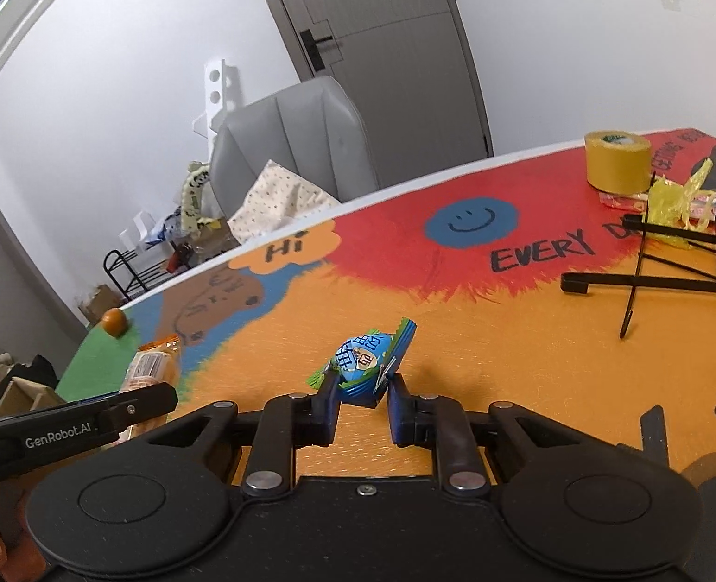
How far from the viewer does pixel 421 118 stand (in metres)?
1.654

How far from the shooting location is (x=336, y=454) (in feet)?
0.628

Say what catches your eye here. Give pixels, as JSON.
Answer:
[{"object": "black wire rack", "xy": [657, 275]}]

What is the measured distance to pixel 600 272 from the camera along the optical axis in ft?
0.713

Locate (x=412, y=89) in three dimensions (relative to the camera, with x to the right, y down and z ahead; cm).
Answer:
(27.2, -103.5, 155.2)

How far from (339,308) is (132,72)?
6.533 feet

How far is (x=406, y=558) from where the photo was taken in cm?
3.8

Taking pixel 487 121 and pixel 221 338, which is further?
pixel 487 121

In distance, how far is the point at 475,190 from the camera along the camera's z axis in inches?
14.45

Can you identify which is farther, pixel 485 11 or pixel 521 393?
pixel 485 11

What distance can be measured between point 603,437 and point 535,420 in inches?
4.29

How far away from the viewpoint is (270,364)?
270mm

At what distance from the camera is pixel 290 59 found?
1423 millimetres

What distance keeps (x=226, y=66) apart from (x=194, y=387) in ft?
5.665

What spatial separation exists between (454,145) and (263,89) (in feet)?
3.489

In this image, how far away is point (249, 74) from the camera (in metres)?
1.443

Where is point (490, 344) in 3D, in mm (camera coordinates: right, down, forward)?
(86, 35, 213)
